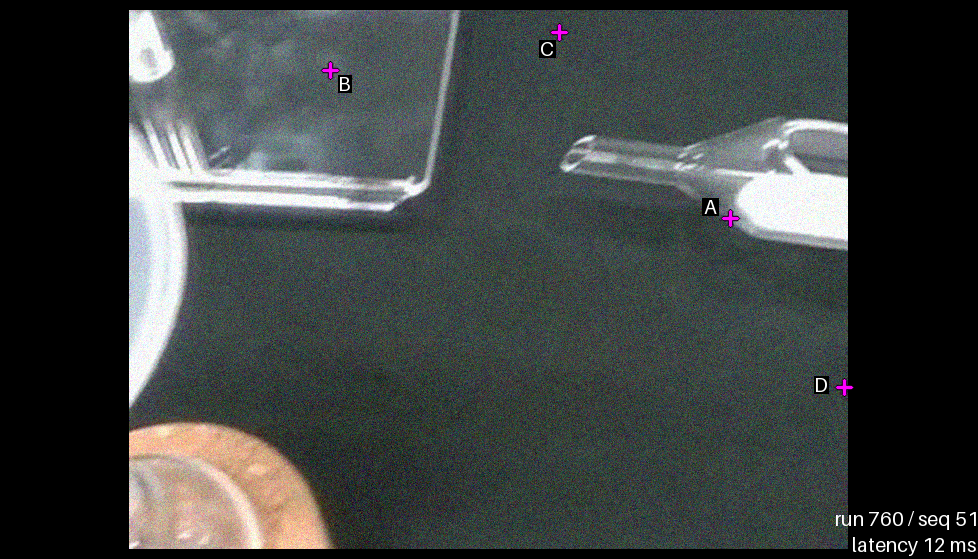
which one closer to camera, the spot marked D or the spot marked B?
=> the spot marked D
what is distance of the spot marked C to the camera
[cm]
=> 44.5 centimeters
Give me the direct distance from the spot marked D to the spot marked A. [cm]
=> 6.4 centimeters
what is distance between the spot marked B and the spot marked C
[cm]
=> 7.9 centimeters
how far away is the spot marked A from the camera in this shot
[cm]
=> 39.0 centimeters
